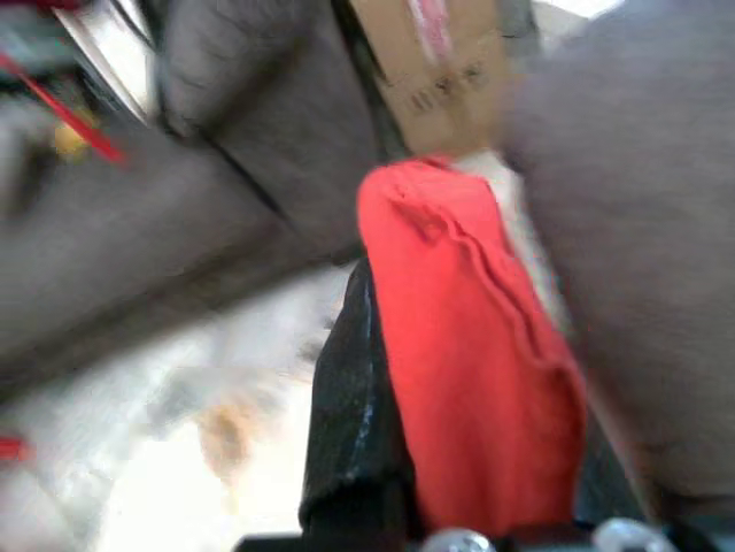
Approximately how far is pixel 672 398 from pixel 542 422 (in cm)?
12.3

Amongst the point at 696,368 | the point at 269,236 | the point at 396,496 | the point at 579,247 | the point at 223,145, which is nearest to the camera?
the point at 396,496

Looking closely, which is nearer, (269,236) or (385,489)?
(385,489)

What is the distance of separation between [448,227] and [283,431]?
811 millimetres

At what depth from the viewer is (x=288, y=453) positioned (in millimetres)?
785

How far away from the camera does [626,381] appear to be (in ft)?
0.58

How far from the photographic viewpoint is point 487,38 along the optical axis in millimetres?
781

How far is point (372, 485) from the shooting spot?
6.9cm

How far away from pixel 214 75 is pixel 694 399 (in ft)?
1.89

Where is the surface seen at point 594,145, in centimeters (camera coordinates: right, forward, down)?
(9.3, 18.9, -5.1)

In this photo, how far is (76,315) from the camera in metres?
0.88

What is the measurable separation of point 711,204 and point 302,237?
710mm

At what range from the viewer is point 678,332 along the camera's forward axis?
0.16 meters

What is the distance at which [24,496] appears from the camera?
1008 mm

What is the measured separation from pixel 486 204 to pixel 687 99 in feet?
0.49

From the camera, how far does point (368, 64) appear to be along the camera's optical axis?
31.66 inches

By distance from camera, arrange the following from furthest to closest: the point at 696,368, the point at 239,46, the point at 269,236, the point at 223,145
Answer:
the point at 269,236 → the point at 223,145 → the point at 239,46 → the point at 696,368

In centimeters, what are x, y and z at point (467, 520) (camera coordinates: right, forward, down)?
(1.5, 7.0, 3.8)

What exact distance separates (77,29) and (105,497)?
82.9cm

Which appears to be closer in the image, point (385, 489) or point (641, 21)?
point (385, 489)

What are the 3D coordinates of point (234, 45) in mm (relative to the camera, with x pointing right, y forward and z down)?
(-155, 543, -263)

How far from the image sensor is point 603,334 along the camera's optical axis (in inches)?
7.13

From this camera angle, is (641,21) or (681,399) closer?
(681,399)
